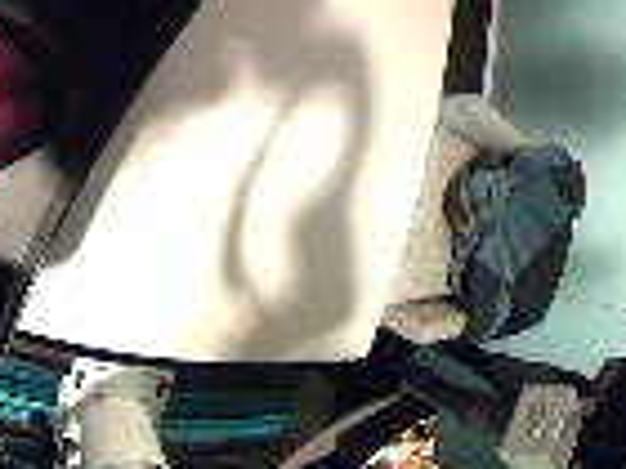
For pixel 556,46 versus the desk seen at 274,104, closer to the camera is the desk seen at 274,104.
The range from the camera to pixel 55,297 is 29.2 centimetres.
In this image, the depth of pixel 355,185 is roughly 49.4 centimetres.
